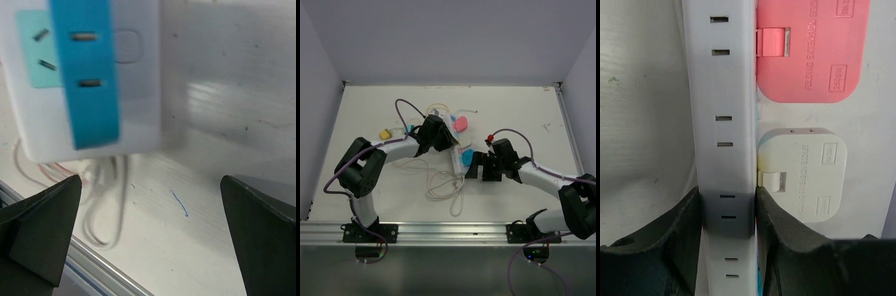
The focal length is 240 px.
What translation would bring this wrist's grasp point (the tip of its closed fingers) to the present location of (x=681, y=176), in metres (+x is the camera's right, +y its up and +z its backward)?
(-0.039, 0.004, -0.031)

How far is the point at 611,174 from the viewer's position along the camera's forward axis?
146mm

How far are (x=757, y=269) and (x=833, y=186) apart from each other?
73mm

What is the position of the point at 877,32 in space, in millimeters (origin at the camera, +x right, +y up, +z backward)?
(174, 156, -325)

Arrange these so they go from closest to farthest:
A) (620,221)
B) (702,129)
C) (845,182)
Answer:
(702,129) → (620,221) → (845,182)

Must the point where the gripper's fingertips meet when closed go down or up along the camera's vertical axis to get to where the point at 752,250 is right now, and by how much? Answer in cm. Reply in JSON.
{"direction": "down", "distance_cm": 3.2}

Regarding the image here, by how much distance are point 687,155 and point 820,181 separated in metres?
0.10

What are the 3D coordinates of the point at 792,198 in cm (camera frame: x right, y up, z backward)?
(2.9, -3.4, -15.9)

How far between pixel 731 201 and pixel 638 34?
110 millimetres

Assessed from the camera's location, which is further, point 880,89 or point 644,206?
point 880,89

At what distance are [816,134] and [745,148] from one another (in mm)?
54

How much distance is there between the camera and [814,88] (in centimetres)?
13.6

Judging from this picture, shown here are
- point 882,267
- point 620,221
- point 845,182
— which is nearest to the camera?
point 882,267

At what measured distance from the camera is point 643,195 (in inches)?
6.39

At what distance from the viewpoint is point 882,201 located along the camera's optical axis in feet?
1.73

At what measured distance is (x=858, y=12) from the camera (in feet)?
0.41

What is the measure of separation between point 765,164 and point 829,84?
0.06 meters

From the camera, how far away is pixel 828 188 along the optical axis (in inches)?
6.29

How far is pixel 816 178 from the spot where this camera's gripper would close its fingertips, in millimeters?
56

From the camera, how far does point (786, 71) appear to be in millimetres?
132

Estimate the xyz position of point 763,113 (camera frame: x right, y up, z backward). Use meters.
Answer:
(0.014, 0.031, -0.219)

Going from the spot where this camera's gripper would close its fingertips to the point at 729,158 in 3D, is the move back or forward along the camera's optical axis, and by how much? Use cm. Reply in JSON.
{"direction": "back", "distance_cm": 2.9}

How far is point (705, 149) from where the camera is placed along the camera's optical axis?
0.12m

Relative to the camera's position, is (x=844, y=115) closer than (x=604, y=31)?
No

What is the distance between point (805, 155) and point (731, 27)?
8.6cm

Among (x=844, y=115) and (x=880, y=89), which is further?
(x=880, y=89)

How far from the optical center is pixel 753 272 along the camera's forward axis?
0.459 feet
